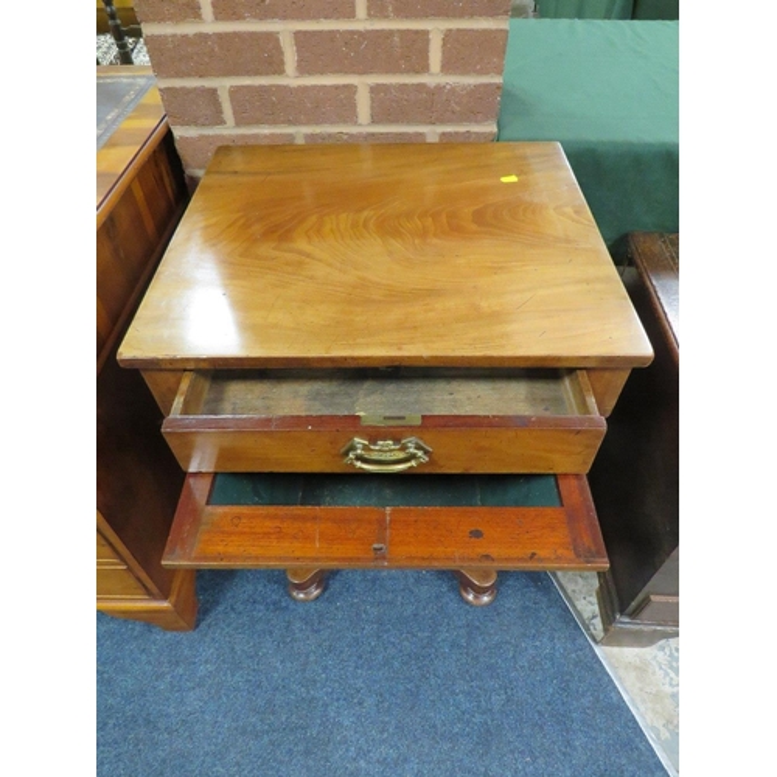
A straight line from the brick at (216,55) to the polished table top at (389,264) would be 41.7cm long.
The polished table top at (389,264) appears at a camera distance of 87.4cm.
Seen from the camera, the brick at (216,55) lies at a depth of 100.4cm.
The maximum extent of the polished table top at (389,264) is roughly 54.7cm.
